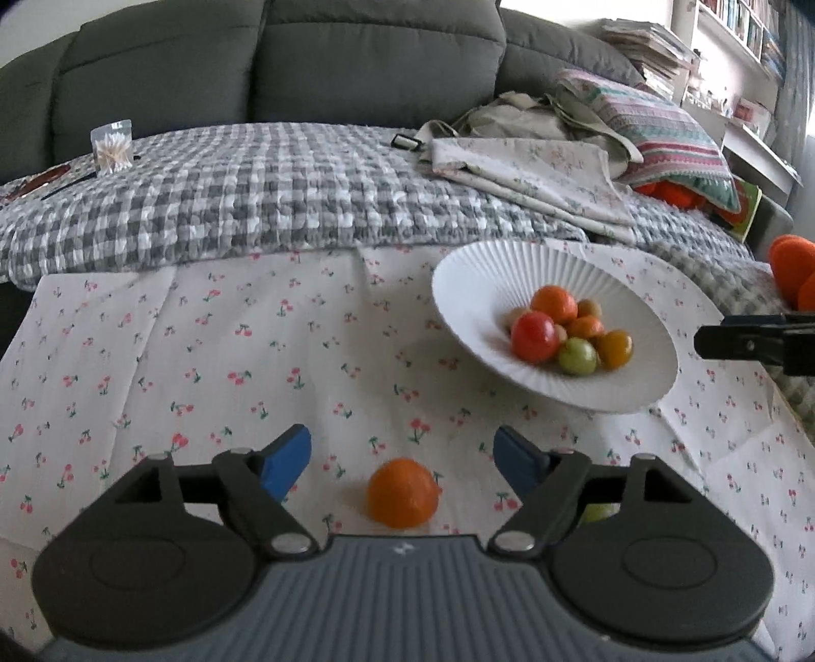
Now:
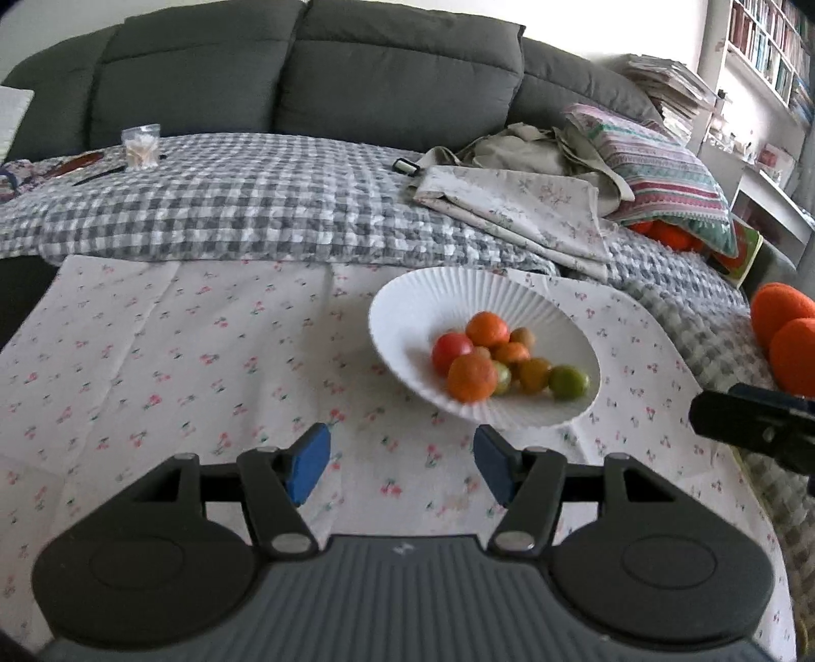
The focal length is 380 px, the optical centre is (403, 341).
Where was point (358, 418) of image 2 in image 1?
[444, 425]
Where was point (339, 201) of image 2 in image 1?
[352, 179]
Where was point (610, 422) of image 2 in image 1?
[682, 389]
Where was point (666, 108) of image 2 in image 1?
[647, 70]
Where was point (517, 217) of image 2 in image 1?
[538, 184]
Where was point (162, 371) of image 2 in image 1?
[181, 401]
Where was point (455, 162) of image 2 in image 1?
[454, 134]
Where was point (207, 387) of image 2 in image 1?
[244, 411]
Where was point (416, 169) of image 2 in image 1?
[418, 144]
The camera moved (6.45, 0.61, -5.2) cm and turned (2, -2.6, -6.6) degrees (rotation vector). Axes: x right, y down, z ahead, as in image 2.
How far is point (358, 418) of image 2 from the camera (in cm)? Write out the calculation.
Same point in image 1: (444, 425)
Lens distortion: small
Without the rotation = (444, 425) rotated by (-2, 2.6, 6.6) degrees = (451, 445)
Shift in x = 451 - 358 = 93 px
Pixels from centre = 451 - 403 = 48 px
Depth = (focal length · move right - pixels from centre · move ahead) / shift = (380 · 6.45 - 48 · (-5.2)) / 93 = (2451 - (-249.6)) / 93 = 2700.6 / 93 = 29.0 cm
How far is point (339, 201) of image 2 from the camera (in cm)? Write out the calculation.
Same point in image 1: (352, 179)
Lens distortion: too large to triangulate
Estimated depth ≈ 46.6 cm
